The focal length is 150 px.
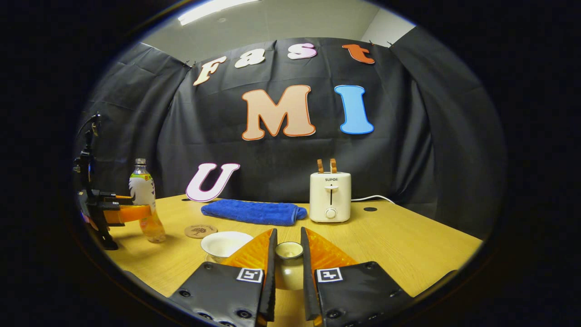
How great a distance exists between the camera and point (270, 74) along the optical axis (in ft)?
2.411

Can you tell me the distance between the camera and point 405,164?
0.587 metres

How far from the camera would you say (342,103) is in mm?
674

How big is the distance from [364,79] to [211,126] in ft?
3.421

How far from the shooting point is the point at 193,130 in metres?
0.881

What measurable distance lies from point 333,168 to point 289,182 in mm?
323

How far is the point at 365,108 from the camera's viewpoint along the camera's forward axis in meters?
0.645

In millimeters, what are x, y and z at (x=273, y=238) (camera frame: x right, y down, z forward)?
(-16, 71, 112)

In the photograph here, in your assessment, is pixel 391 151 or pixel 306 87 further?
pixel 306 87

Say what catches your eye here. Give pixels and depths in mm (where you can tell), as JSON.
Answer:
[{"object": "black cloth wall", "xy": [409, 136], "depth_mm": 567}, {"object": "teacup lid", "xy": [288, 266], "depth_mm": 80}, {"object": "ceiling light", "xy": [213, 10]}, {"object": "white toaster", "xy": [330, 196], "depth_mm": 420}, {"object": "blue towel", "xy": [254, 212], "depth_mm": 480}, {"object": "uncovered teacup", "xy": [225, 244], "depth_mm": 202}]

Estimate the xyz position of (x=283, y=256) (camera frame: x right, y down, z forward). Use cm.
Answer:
(-0.6, 7.6, 9.0)

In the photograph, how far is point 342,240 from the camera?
0.304m

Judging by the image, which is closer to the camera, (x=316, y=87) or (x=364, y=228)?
(x=364, y=228)

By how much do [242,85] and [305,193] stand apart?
2.851 ft

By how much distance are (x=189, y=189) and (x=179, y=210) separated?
0.295m

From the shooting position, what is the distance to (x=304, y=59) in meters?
0.695

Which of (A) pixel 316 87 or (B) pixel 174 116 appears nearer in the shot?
(A) pixel 316 87

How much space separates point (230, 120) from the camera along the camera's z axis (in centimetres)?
81.6
